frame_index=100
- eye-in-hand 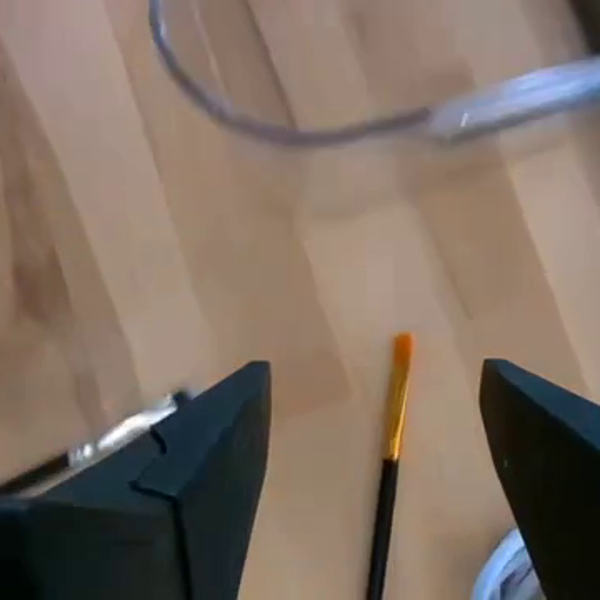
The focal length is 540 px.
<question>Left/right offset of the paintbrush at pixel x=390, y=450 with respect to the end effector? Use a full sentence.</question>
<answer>Relative to the jaws, the side-to-side position of the paintbrush at pixel x=390, y=450 is 1.0 cm to the right.</answer>
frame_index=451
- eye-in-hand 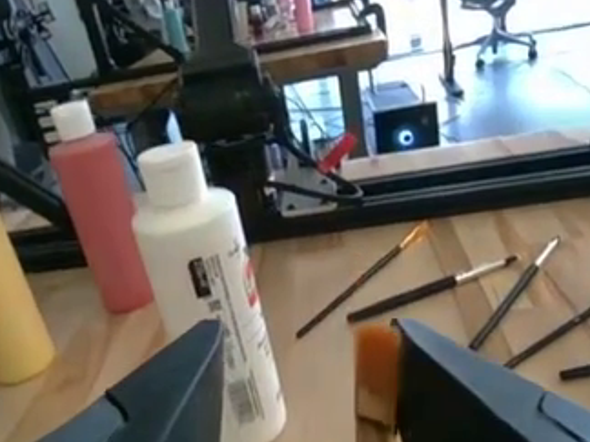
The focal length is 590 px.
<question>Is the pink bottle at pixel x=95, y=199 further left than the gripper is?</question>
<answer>Yes</answer>
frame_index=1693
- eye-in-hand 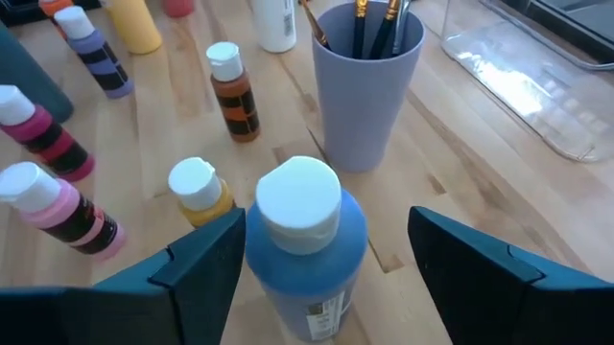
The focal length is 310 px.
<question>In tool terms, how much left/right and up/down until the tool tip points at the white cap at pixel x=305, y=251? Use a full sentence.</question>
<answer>The end effector points straight at the white cap at pixel x=305, y=251 after shifting 1.0 cm to the left and 0.2 cm down.</answer>
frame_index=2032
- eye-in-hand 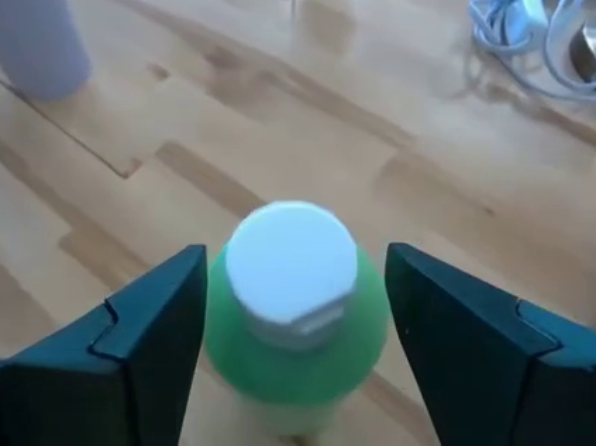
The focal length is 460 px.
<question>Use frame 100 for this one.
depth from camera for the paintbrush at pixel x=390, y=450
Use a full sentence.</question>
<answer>From the look of it, the paintbrush at pixel x=390, y=450 is 20.3 cm from the camera.</answer>
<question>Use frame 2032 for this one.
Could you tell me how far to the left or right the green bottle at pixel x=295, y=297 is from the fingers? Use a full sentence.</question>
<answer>Centering the tool tip on the green bottle at pixel x=295, y=297 calls for a sideways translation of 0.4 cm to the left.</answer>
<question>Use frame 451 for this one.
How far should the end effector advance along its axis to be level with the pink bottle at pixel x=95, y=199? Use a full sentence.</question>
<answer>In the gripper's forward direction, the gap from the tips to the pink bottle at pixel x=95, y=199 measures 32.3 cm.</answer>
